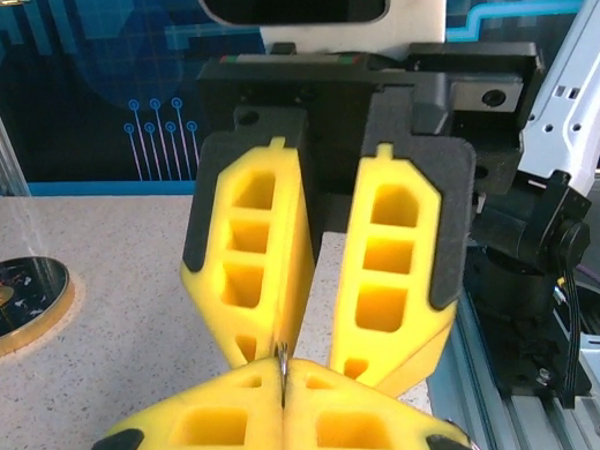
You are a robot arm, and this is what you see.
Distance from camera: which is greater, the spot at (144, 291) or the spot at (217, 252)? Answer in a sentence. I think the spot at (144, 291).
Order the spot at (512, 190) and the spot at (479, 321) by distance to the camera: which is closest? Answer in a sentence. It's the spot at (512, 190).
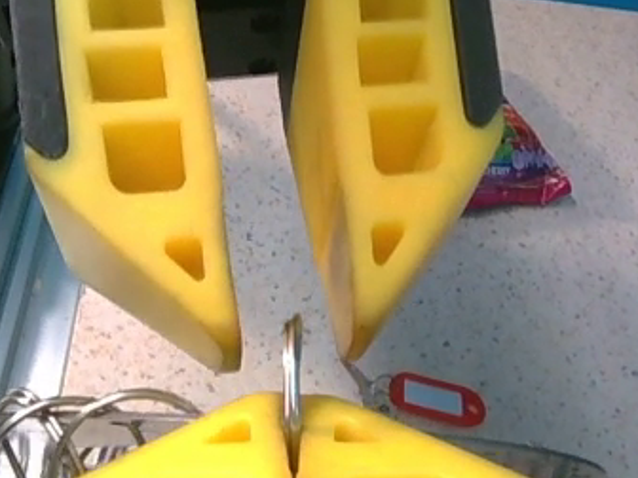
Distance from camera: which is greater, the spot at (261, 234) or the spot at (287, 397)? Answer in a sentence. I think the spot at (261, 234).
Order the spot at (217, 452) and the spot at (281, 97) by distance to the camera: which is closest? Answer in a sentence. It's the spot at (217, 452).
